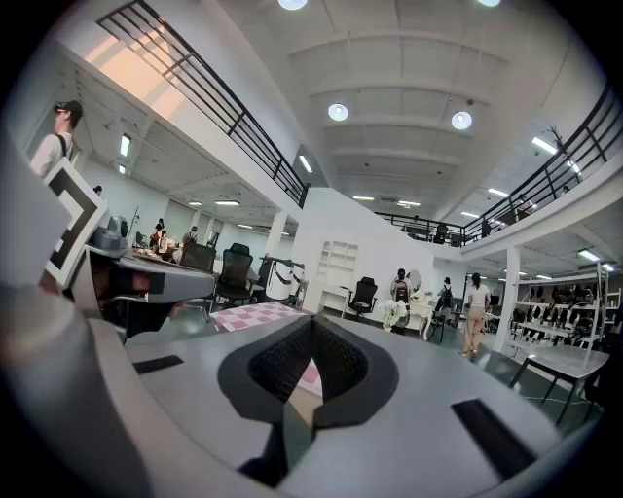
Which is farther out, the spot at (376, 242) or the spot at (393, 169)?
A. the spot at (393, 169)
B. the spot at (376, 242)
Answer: A. the spot at (393, 169)
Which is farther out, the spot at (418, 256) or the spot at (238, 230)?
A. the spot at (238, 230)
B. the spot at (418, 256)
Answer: A. the spot at (238, 230)
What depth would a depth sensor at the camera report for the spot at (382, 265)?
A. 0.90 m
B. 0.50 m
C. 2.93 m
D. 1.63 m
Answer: C. 2.93 m
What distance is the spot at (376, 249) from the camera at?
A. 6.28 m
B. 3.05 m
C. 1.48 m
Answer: B. 3.05 m
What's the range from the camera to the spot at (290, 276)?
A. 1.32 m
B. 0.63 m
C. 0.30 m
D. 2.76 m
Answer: D. 2.76 m
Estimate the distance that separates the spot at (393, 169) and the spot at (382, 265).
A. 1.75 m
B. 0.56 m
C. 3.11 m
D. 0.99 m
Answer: C. 3.11 m
